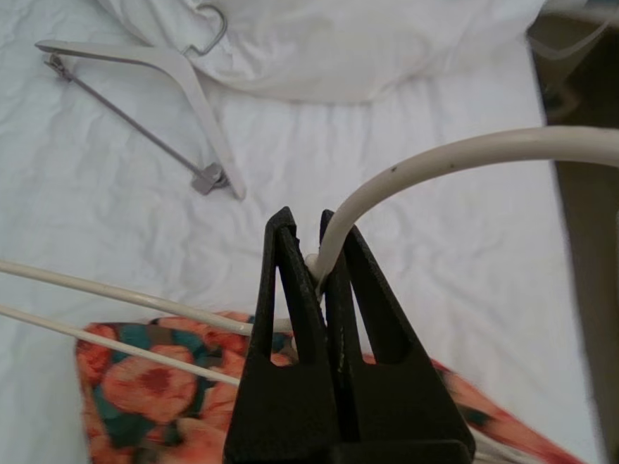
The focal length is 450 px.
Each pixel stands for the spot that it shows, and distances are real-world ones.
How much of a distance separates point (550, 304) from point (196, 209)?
535mm

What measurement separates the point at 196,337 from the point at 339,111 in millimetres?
471

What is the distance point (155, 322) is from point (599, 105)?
1576 millimetres

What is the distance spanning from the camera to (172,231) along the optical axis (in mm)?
645

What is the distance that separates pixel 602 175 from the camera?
5.196 feet

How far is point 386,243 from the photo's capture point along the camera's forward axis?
680 millimetres

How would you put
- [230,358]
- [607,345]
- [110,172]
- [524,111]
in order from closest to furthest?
[230,358], [110,172], [524,111], [607,345]

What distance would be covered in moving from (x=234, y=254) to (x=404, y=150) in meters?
0.341

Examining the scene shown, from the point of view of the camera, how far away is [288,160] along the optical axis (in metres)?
0.736

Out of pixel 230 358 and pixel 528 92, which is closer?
pixel 230 358

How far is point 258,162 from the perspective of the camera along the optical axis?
0.724m

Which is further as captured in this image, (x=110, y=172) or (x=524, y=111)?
(x=524, y=111)

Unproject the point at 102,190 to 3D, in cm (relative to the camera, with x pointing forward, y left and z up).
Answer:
(65.7, 31.0, 6.2)

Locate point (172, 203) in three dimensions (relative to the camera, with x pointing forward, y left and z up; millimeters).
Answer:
(667, 206, 44)

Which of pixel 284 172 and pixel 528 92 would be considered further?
pixel 528 92

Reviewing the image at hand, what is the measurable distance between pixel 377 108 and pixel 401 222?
0.775ft

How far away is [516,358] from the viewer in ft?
2.022

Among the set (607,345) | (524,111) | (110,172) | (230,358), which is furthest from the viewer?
(607,345)

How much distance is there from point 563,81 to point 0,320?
5.056ft

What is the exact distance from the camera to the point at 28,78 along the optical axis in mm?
725

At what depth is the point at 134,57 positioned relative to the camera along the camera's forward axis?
72.2 cm

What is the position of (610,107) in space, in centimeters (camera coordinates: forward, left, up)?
(148.3, -94.2, 39.1)

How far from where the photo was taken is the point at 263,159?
28.65 inches
